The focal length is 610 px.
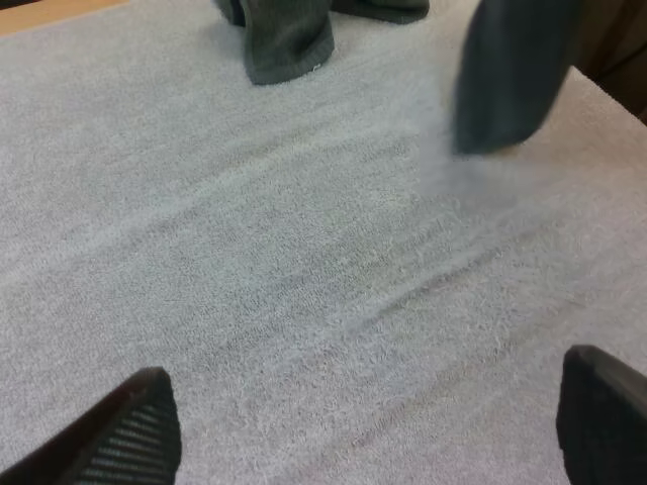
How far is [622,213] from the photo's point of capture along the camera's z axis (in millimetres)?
576

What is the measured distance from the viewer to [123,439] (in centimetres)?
8.1

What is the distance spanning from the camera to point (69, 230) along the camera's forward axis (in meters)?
0.468

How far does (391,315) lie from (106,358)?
0.681 feet

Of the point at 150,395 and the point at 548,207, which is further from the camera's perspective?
the point at 548,207

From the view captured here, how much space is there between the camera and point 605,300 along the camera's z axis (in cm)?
51.9

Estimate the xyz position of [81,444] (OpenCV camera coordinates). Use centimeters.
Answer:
(-3.0, 2.3, 7.3)

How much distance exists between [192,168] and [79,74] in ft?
0.470

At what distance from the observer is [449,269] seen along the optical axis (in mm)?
510

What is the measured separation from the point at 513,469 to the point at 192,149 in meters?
0.358

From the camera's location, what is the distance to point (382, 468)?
0.413 metres

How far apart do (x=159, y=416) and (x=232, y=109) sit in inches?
19.76

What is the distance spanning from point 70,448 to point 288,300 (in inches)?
15.60

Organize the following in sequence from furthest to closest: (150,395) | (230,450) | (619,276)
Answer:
(619,276)
(230,450)
(150,395)

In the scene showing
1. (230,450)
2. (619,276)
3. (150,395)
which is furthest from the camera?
(619,276)

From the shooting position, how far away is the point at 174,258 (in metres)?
0.472

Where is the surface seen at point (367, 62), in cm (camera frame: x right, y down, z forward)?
(3.2, -19.5, 63.2)

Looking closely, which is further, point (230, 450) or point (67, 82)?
point (67, 82)

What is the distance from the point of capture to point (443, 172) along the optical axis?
568mm

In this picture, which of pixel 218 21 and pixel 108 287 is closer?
pixel 108 287

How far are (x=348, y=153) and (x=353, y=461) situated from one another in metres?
0.274

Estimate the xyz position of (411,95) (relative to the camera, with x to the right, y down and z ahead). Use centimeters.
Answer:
(7.6, -15.7, 61.7)

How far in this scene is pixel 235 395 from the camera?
0.423 m
